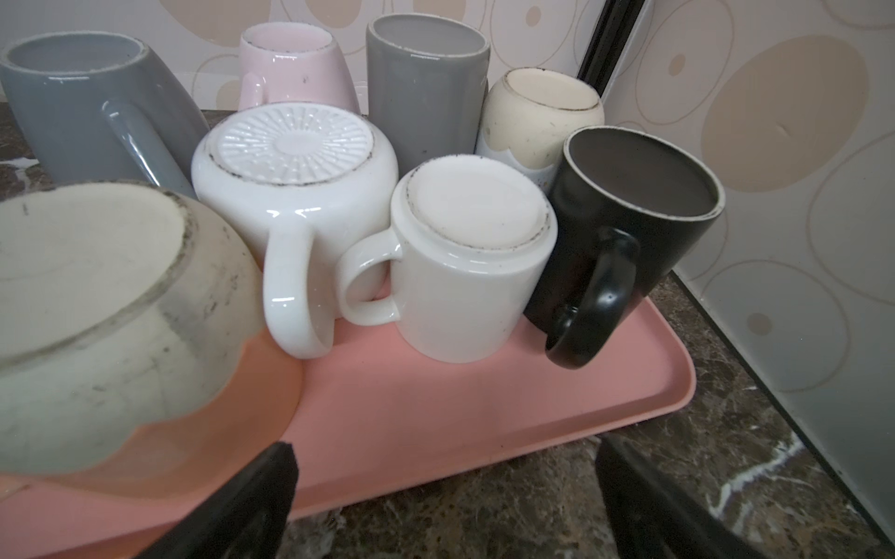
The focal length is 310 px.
Operator: Splitting the image with a vertical line between the grey mug at pixel column 427, row 53 and the handle at pixel column 582, row 327, is the handle at pixel column 582, row 327 in the right or left part?
Robot: right
Operator: If someone said the camera shows the handle at pixel column 582, row 327 on the gripper's right, would you agree or disagree?
Robot: agree
Operator: If a printer prints this photo starting from its top edge, which of the handle at pixel column 582, row 327 or the grey mug at pixel column 427, row 53 gets printed first?
Robot: the grey mug
Operator: Cutting away the image from the bottom up, is the grey mug at pixel column 427, row 53 gone before the handle at pixel column 582, row 327?
Robot: no
